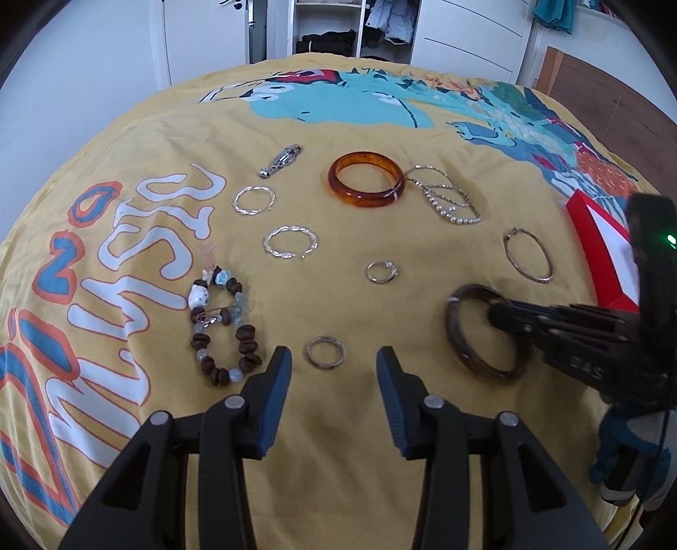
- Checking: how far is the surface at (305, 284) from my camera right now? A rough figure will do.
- Approximately 0.17 m.
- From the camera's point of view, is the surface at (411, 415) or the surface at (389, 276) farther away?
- The surface at (389, 276), I'd say.
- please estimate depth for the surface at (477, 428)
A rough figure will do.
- That's 0.06 m.
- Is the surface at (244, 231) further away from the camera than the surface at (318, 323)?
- yep
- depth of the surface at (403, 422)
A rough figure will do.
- Somewhere near 0.07 m.
